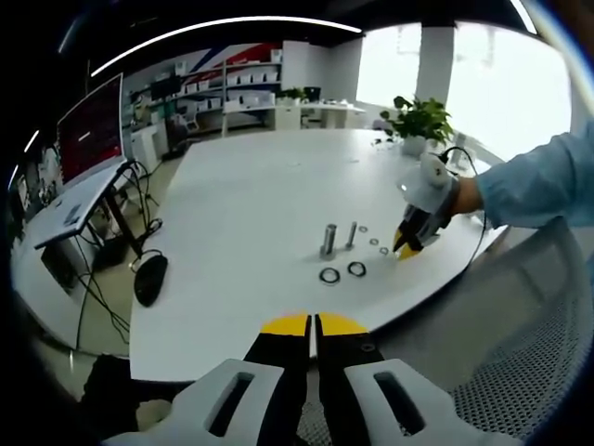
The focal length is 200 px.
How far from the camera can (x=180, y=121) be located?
3.067 metres

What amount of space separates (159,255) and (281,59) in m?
5.667

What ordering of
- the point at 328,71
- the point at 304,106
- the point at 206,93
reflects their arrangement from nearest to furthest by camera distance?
the point at 304,106 < the point at 206,93 < the point at 328,71

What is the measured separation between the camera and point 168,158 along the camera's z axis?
9.800ft

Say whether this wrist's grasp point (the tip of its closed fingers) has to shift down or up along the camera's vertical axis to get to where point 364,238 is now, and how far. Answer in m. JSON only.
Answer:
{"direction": "up", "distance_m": 0.024}

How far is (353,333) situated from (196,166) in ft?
2.765

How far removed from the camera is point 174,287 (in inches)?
11.27

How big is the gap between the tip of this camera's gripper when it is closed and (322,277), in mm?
212

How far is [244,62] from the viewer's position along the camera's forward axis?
3595 mm

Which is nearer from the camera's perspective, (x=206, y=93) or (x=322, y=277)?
(x=322, y=277)

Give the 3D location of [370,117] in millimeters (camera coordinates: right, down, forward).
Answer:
(1241, -2170, 3367)

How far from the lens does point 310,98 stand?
11.104ft

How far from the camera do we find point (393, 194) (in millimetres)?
566

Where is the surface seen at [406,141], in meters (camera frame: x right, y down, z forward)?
(0.547, -0.474, 0.936)

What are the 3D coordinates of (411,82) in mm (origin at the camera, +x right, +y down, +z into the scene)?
(1573, -2198, 2093)

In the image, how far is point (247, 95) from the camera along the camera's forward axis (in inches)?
166.07

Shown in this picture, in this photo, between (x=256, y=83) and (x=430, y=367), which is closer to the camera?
(x=430, y=367)

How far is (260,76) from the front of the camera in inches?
156.06

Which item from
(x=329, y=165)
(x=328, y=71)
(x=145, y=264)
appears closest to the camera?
(x=145, y=264)

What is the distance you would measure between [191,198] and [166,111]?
3.773m

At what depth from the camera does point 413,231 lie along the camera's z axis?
311 mm

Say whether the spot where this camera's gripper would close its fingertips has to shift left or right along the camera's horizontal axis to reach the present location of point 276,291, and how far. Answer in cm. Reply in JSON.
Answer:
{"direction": "left", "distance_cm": 5.1}

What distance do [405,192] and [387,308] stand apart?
18.5cm

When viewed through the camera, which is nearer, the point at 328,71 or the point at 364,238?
the point at 364,238

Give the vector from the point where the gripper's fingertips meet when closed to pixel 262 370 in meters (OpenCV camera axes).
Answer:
(-0.014, 0.002, -0.069)

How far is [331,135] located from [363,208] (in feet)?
2.569

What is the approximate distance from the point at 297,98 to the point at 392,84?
1706 millimetres
